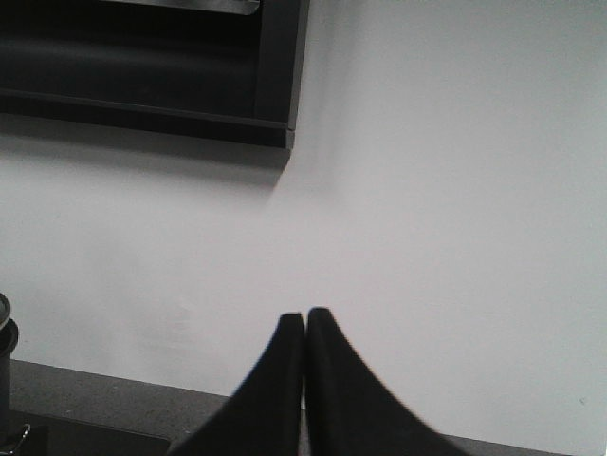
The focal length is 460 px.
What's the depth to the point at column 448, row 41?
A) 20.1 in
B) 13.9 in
A
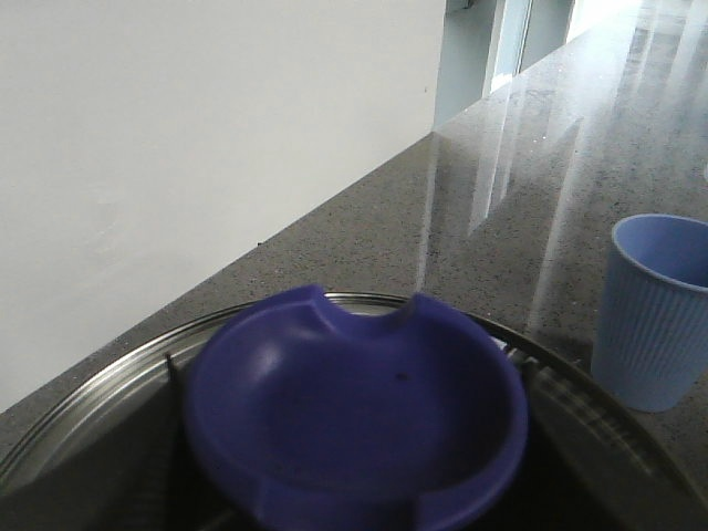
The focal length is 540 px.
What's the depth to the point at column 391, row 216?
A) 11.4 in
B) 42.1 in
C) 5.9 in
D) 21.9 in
D
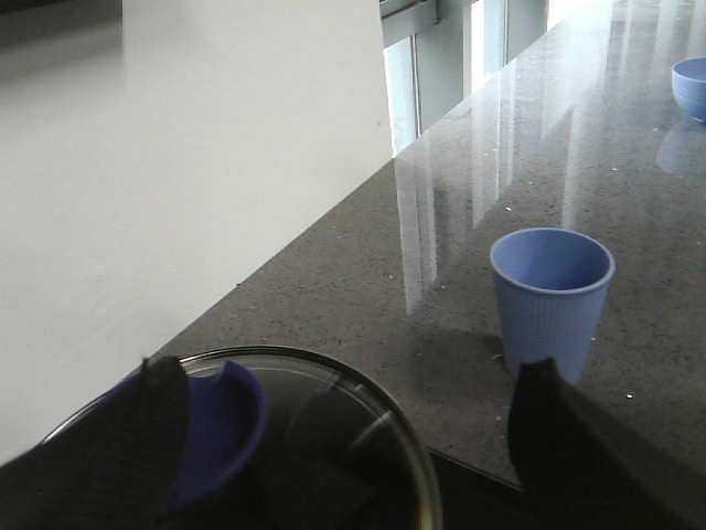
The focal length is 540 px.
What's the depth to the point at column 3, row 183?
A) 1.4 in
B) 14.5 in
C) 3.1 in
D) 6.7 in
B
